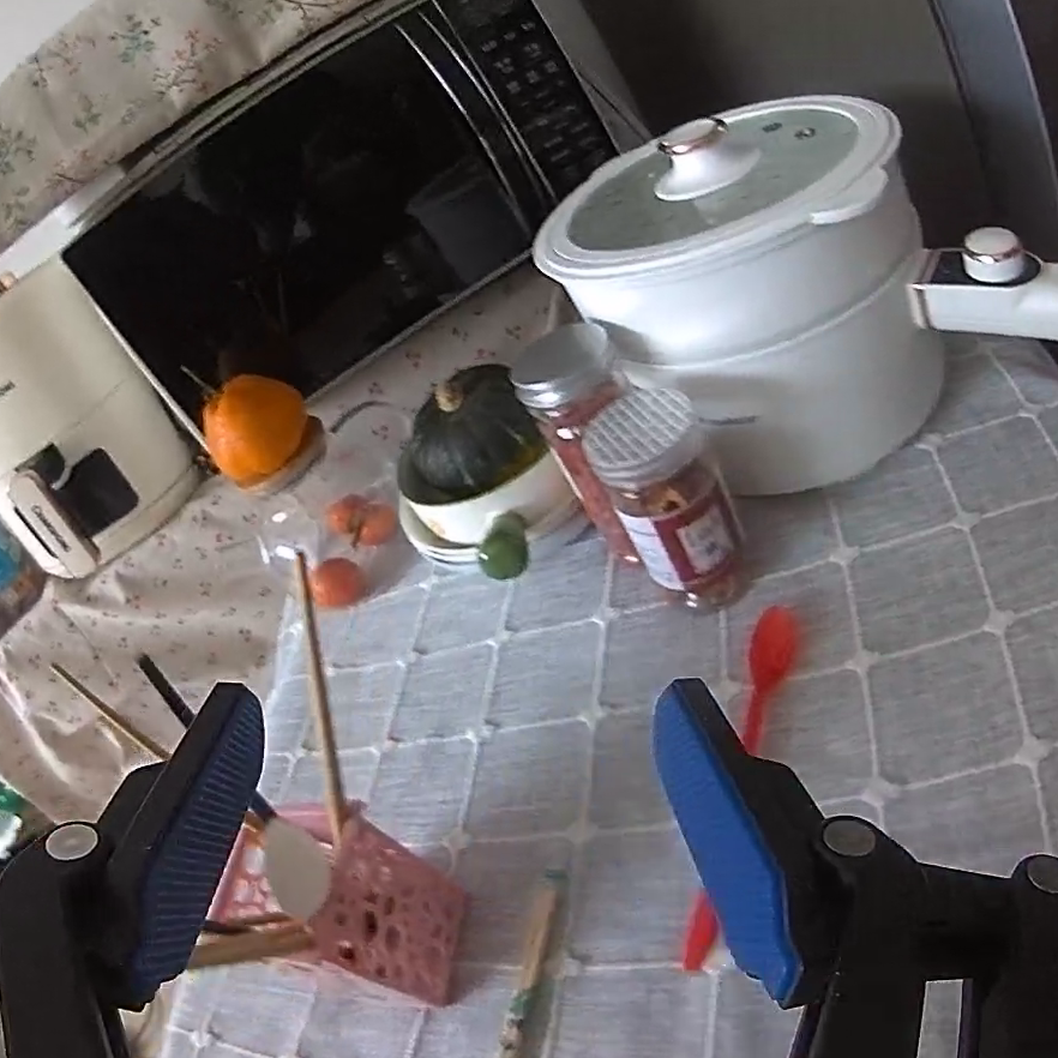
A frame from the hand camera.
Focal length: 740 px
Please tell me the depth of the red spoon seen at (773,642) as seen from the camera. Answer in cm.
34 cm
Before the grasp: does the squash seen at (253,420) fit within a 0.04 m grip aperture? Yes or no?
no
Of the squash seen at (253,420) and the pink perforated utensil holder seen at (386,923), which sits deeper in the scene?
the squash
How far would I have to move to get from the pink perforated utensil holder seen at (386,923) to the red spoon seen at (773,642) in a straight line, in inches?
9 in
